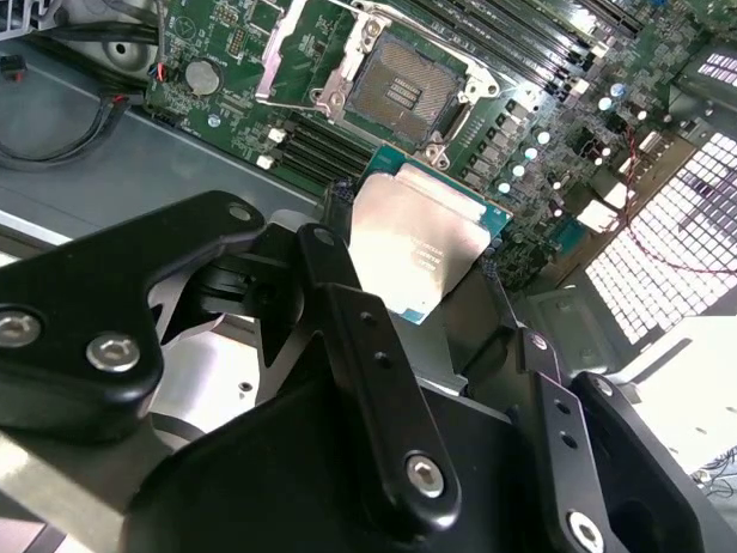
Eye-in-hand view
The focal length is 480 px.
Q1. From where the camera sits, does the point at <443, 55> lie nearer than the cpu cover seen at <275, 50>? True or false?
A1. false

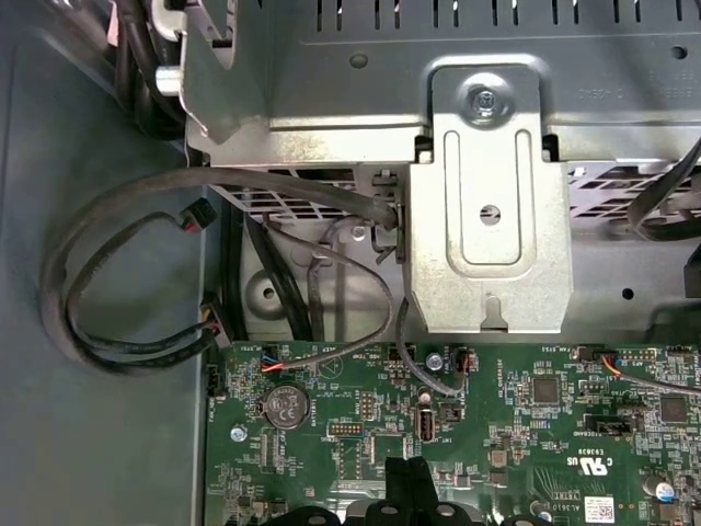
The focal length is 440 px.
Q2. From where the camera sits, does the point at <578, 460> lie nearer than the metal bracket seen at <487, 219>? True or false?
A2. false

